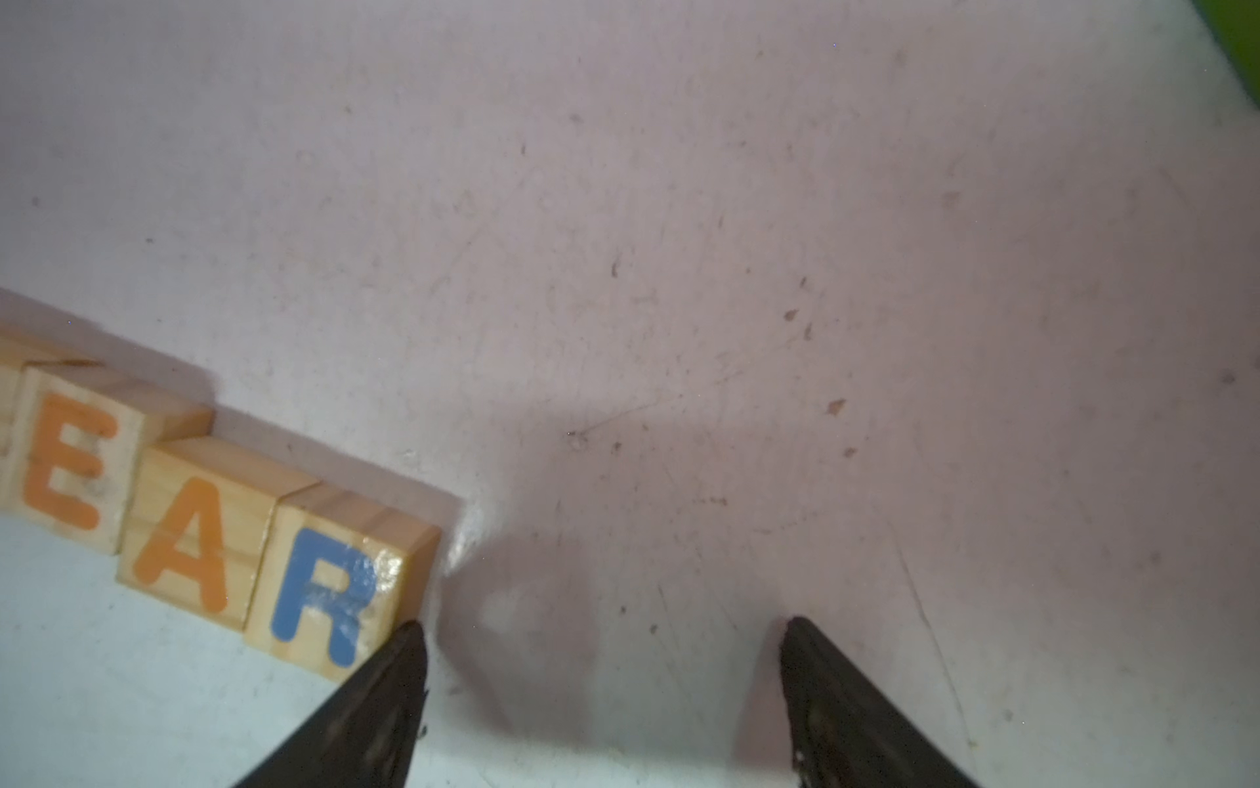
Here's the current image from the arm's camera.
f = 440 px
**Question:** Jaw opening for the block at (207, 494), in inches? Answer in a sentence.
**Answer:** My estimate is 1.2 inches.

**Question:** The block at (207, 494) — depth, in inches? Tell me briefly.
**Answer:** Roughly 3.6 inches.

